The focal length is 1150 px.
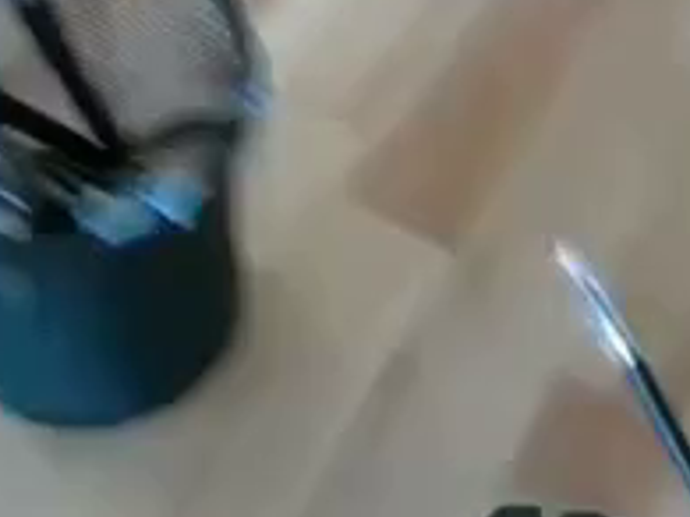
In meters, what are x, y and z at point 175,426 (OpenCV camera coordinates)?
(-0.044, 0.045, 0.309)

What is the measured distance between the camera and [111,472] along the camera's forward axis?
302 mm

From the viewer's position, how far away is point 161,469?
0.303 m

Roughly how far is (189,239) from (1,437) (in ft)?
0.294

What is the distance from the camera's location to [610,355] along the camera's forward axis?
1.079ft

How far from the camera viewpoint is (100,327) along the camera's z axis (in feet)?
0.861

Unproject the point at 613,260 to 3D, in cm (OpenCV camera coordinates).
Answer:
(8.2, 0.1, 34.5)

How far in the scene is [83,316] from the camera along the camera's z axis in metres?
0.257

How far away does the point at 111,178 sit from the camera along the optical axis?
10.18 inches

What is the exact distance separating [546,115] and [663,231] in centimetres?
5.3

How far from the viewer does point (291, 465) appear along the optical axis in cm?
30.6

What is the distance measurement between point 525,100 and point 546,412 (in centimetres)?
10.7

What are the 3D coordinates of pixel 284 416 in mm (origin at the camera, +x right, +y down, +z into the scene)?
(-16, 43, 313)

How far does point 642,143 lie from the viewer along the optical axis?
36.7 cm

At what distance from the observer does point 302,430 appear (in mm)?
311
